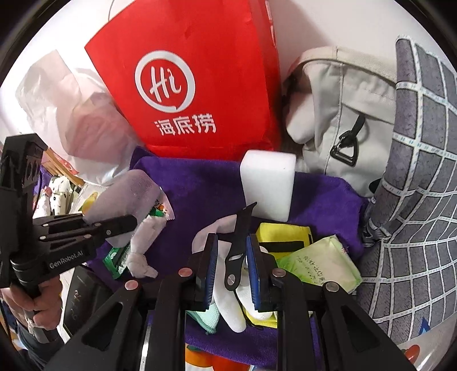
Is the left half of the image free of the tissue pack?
yes
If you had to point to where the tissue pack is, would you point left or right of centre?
right
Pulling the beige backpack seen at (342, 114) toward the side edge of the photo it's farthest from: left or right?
left
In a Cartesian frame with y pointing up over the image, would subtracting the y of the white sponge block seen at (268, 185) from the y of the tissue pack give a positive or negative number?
negative
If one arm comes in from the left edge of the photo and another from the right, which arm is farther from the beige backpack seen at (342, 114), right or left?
left
